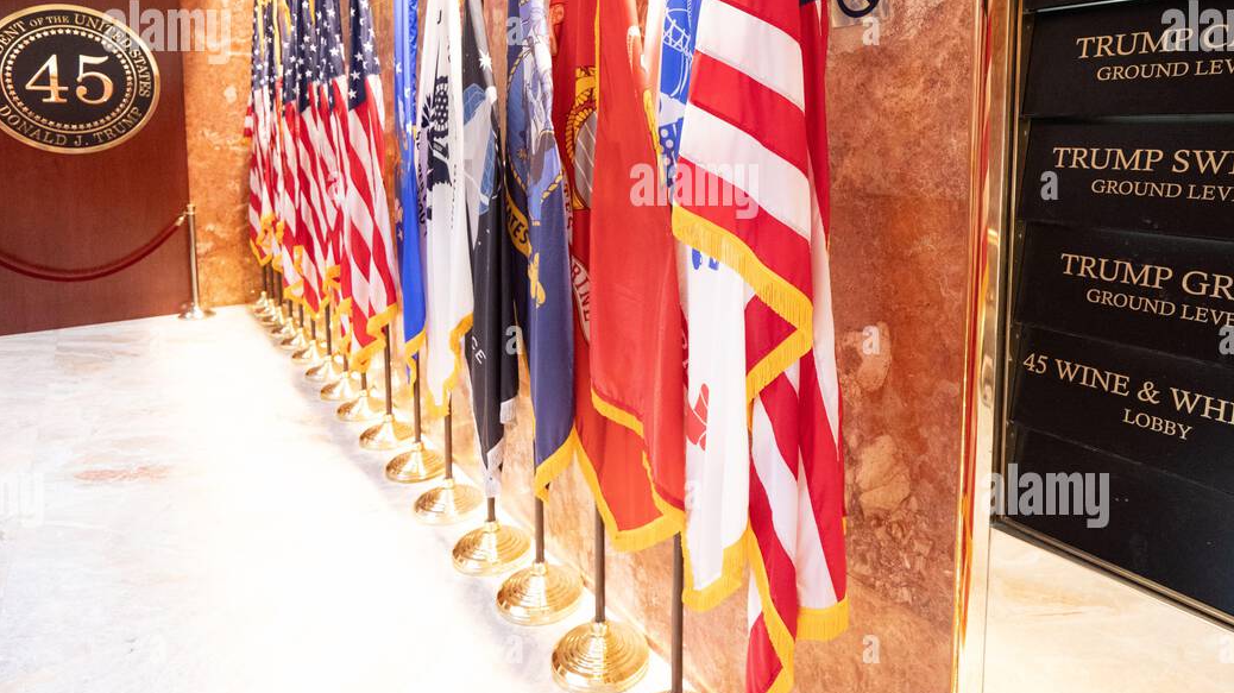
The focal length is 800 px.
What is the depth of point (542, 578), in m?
2.41
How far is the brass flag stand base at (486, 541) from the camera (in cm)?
267.0
